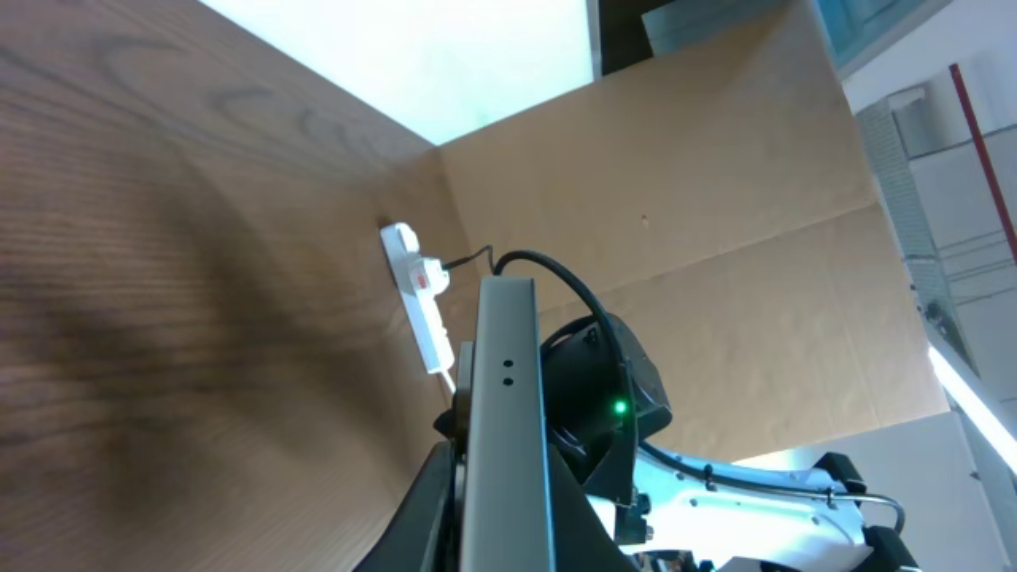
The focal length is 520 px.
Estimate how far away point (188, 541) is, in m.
0.295
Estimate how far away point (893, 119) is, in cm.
276.9
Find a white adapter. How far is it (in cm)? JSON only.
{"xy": [421, 277], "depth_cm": 69.0}
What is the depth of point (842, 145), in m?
0.951
